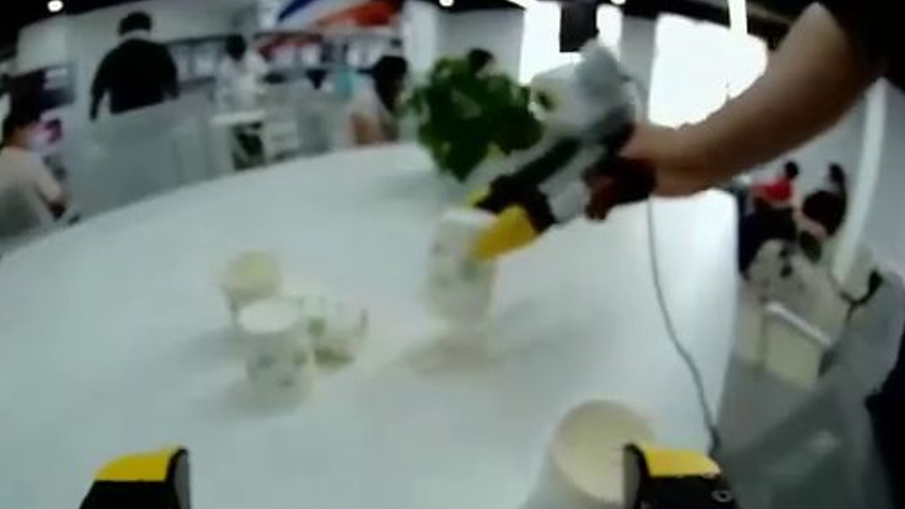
- Let me know the depth of the plant. (in meters) Format: JSON
- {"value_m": 0.639}
- Tell me how long the white paper cup at pixel (x=272, y=326) is, end to end. (in meters) Format: JSON
- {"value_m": 0.089}
